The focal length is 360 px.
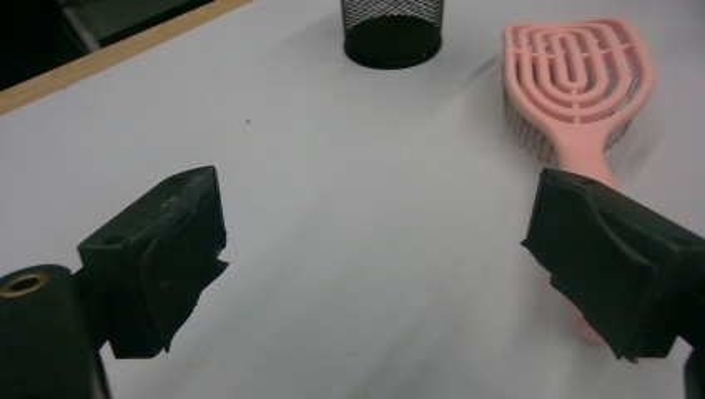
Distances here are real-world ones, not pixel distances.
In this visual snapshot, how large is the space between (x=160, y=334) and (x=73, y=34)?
5.618 ft

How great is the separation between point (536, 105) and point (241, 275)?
0.597ft

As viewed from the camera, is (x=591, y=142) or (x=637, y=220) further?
(x=591, y=142)

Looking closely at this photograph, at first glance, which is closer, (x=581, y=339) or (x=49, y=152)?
(x=581, y=339)

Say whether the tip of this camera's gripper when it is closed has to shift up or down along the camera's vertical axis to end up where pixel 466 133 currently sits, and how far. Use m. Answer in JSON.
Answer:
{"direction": "up", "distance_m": 0.037}

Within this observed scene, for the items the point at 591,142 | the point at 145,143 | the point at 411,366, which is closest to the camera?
the point at 411,366

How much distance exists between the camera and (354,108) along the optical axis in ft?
0.846

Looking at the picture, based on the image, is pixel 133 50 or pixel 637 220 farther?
pixel 133 50

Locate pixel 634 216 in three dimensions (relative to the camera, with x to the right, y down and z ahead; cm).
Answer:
(5.5, 0.3, 7.0)

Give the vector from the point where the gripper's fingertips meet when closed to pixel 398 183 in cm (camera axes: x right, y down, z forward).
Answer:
(2.2, -0.5, 10.0)

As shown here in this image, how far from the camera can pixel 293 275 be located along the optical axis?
6.92 inches

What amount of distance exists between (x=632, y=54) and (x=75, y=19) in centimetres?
166.0

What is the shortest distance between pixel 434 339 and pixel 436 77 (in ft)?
0.654

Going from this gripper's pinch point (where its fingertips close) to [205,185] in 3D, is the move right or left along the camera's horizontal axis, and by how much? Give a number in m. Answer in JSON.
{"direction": "left", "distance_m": 0.040}

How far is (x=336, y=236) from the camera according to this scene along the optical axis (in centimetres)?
18.8

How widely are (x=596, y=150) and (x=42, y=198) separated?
0.321 meters

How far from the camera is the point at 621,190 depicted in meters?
0.190

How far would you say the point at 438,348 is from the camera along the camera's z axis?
5.81 inches

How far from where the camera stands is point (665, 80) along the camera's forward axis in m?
0.247

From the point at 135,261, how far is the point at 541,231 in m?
0.091

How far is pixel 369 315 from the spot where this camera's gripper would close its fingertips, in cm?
7.6

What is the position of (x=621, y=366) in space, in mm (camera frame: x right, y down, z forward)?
(103, 64, 137)

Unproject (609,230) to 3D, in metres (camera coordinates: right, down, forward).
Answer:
(0.051, 0.006, 0.071)

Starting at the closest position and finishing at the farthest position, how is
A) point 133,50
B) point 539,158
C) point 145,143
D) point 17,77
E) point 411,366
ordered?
1. point 411,366
2. point 539,158
3. point 145,143
4. point 133,50
5. point 17,77

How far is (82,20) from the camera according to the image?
1309 mm

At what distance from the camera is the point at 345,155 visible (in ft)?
0.745

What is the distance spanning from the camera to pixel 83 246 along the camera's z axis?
62mm
